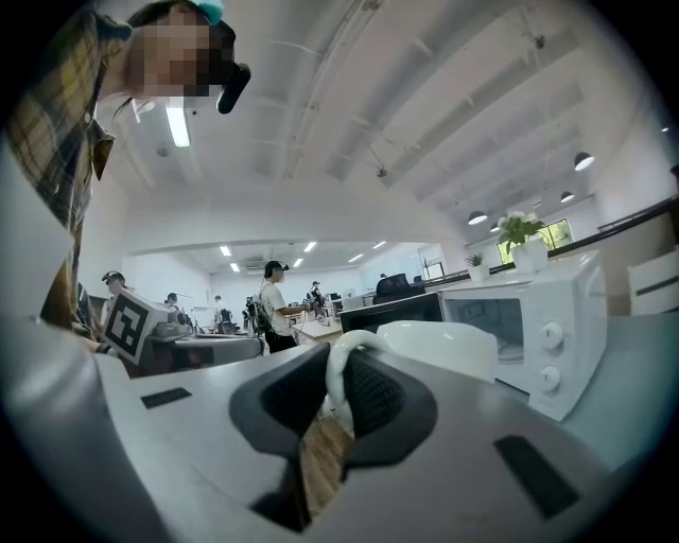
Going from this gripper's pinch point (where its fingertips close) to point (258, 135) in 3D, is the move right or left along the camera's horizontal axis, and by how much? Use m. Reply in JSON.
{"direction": "left", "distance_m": 1.216}

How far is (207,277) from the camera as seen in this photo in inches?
193.92

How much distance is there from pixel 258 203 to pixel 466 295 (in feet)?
10.418

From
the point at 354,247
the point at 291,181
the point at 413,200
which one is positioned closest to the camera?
the point at 291,181

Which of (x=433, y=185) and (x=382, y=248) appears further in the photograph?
(x=382, y=248)

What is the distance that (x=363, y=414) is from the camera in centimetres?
7.5

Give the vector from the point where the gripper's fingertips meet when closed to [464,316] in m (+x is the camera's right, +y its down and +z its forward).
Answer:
(0.462, 0.126, 0.384)

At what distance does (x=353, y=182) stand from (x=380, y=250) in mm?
2633

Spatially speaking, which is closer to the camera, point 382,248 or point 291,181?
point 291,181

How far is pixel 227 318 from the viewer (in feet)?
11.429

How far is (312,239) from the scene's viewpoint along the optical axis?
2.980 metres

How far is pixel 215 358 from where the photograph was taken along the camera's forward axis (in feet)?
0.421

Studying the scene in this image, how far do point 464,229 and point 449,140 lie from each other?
3.602 meters

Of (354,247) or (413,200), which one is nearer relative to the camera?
(413,200)

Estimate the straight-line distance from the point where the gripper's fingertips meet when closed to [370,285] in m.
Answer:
5.387

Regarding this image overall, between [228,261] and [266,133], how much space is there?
4734 millimetres

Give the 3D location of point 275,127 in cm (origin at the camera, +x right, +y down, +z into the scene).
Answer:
(-94.5, -203.1, 177.6)

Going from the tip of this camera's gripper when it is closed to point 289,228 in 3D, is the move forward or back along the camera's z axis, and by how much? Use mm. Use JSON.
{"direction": "forward", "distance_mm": 2698}

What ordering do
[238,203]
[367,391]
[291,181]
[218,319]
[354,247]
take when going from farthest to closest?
[354,247], [218,319], [291,181], [238,203], [367,391]

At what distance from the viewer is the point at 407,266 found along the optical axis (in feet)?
17.218

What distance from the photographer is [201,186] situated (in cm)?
218.9

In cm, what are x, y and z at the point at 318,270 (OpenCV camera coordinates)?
(-76.9, 10.4, 557.9)

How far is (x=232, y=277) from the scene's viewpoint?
5.289 m

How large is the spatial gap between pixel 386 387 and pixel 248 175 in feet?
11.605

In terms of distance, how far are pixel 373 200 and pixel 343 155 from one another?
145.3 cm

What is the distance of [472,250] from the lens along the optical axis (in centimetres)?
479.2

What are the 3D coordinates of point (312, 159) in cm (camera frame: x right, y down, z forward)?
(-53.7, -206.8, 268.5)
